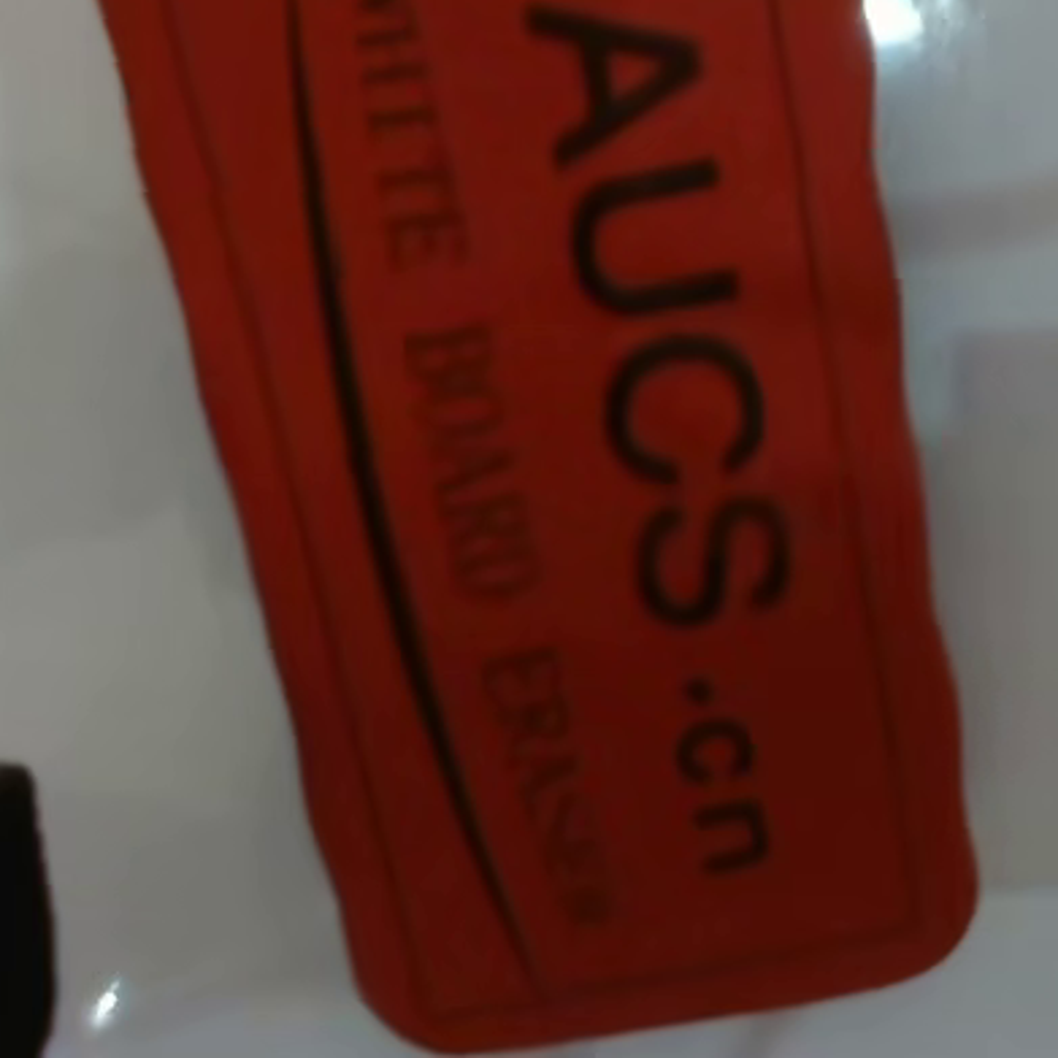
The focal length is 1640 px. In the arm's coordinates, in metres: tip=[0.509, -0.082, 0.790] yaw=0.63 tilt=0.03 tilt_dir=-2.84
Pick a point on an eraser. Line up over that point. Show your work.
Eraser: at (539, 382)
Spot straight below the gripper: (631, 704)
Offset right in the image ≈ -0.007 m
Offset up in the image ≈ 0.028 m
Image right, in the arm's axes = (cos(yaw), sin(yaw)) = (cos(0.63), sin(0.63)) = (0.808, 0.589)
Image up, in the arm's axes = (-sin(yaw), cos(yaw)) = (-0.589, 0.808)
Move = offset right · image right + offset up · image up = -0.007 · (0.808, 0.589) + 0.028 · (-0.589, 0.808) = (-0.022, 0.019) m
Target = tip + move = (0.509, -0.082) + (-0.022, 0.019) = (0.487, -0.063) m
Distance to move = √((-0.022)² + 0.019²) = 0.029 m
Lined up before moving (within 0.02 m)? 0.029 ≥ 0.02, so no
